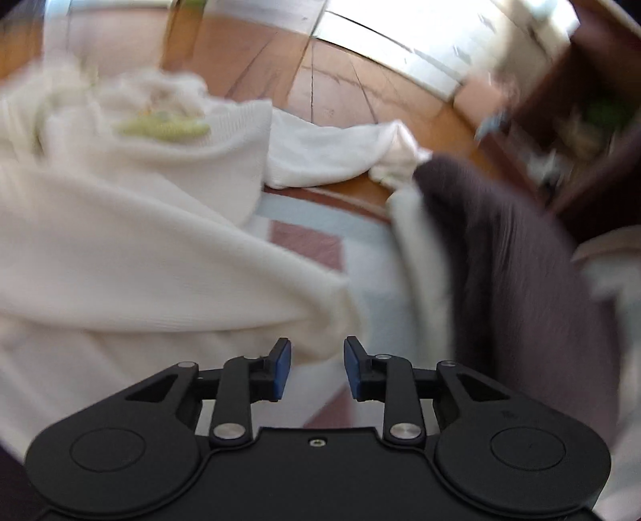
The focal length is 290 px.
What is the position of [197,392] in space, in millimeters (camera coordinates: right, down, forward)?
(-35, 34, 80)

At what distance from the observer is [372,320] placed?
24.4 cm

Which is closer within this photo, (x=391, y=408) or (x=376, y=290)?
(x=391, y=408)

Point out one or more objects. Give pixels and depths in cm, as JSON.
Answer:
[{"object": "folded cloth", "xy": [517, 261], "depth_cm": 16.4}]

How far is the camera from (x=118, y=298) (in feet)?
0.456

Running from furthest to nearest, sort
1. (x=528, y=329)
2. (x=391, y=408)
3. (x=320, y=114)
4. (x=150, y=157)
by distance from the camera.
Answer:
(x=320, y=114) → (x=150, y=157) → (x=528, y=329) → (x=391, y=408)

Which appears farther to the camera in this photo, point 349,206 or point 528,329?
point 349,206

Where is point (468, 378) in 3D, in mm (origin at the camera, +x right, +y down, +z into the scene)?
(47, 31, 79)

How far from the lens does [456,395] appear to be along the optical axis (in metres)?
0.068

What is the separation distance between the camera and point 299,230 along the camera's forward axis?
0.264 m

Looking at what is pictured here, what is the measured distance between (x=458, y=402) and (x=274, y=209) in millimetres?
231

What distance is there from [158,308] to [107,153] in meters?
0.151

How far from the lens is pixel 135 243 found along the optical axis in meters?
0.140

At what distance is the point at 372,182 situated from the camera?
1.172 ft

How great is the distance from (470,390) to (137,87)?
1.280 feet

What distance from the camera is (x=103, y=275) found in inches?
5.47

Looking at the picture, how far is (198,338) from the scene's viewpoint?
0.505 feet

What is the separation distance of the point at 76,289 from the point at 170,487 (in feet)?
0.493
